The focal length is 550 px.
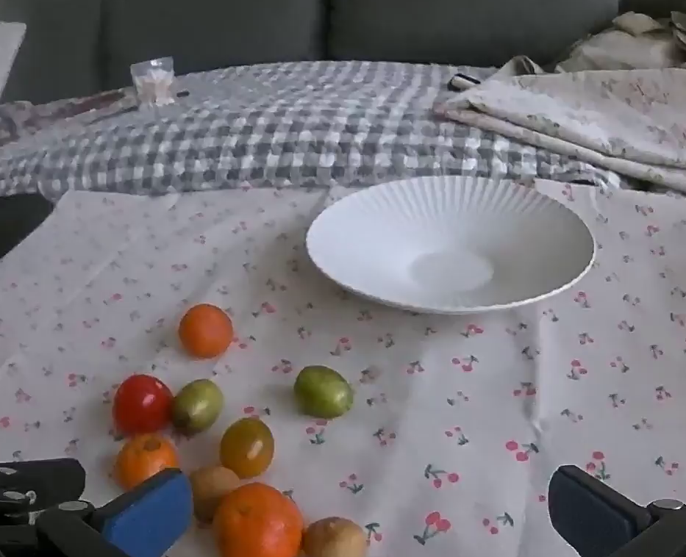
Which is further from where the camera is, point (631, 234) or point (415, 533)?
point (631, 234)

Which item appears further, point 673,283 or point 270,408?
point 673,283

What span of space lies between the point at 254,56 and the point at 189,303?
823mm

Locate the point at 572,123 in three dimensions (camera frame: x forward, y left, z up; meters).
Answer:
(0.557, -0.251, 0.178)

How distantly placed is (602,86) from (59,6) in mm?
1332

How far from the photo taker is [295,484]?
0.269 m

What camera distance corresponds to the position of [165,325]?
1.356 feet

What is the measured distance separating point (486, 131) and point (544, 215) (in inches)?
7.37

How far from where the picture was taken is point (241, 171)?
2.030ft

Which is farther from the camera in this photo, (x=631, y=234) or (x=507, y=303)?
(x=631, y=234)

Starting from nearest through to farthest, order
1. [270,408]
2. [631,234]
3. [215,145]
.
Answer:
[270,408] → [631,234] → [215,145]

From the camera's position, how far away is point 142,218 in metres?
0.607

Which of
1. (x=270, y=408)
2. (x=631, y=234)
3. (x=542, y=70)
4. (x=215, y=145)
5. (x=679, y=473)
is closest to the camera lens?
(x=679, y=473)

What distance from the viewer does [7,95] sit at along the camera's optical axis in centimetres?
124.1

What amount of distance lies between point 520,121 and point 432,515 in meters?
0.455

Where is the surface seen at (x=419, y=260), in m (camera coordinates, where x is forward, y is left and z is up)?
(0.444, -0.062, 0.015)

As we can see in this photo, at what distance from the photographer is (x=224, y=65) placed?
111.1cm

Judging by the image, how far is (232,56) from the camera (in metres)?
1.103

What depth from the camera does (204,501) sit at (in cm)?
24.6

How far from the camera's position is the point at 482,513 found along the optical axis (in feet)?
0.779

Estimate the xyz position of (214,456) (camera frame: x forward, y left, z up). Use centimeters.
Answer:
(29.1, 7.3, -9.8)

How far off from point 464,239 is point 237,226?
0.225 meters

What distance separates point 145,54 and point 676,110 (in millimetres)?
1107
